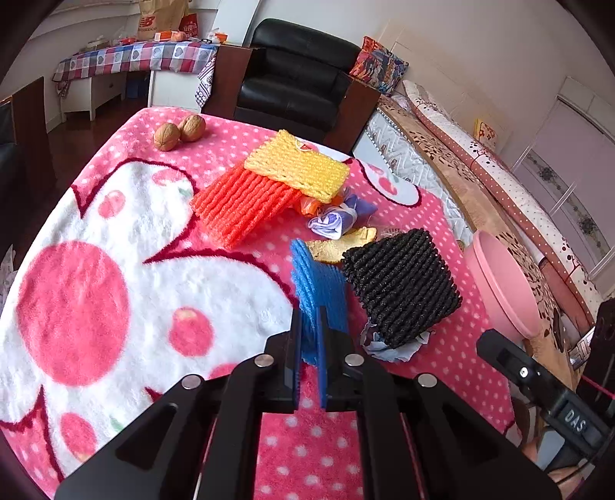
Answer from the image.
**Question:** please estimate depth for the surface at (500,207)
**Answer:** 63.9 centimetres

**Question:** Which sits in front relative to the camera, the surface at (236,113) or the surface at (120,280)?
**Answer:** the surface at (120,280)

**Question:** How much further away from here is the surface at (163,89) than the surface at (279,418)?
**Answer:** 82.8 centimetres

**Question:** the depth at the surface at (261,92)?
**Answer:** 100.6 centimetres

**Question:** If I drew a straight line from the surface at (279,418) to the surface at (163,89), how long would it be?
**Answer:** 160.5 centimetres

